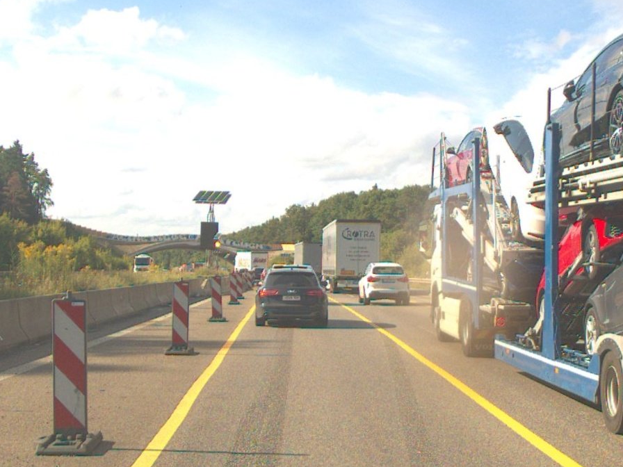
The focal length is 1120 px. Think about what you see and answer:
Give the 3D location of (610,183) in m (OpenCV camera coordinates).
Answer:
(3.03, -0.48, 11.32)

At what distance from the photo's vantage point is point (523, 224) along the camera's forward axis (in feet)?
56.4

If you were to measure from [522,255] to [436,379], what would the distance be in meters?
2.43

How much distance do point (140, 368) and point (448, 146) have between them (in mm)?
8082

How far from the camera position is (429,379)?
51.0 feet

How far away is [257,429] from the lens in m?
10.7

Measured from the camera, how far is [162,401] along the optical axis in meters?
12.6

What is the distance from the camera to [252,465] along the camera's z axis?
8.77 metres

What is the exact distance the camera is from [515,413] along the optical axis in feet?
39.2

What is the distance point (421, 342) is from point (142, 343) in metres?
5.55

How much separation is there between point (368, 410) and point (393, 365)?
5.47 m

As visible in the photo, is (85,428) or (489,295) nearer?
(85,428)

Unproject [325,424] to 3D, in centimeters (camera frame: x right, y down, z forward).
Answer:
(14, 178, 1097)

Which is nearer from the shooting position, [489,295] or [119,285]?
[489,295]

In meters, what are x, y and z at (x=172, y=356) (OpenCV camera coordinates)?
(-2.34, 1.98, 18.88)

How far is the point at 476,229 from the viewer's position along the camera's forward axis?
19.2 meters

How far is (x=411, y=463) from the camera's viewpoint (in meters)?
8.89

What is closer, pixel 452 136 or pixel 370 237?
pixel 452 136

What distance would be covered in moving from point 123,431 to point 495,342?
9.59m

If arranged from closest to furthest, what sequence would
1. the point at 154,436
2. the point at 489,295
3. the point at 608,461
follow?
the point at 608,461
the point at 154,436
the point at 489,295

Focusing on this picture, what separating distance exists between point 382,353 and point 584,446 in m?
10.2

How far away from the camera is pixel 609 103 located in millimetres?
11585

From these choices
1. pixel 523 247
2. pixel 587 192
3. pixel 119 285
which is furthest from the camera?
pixel 119 285
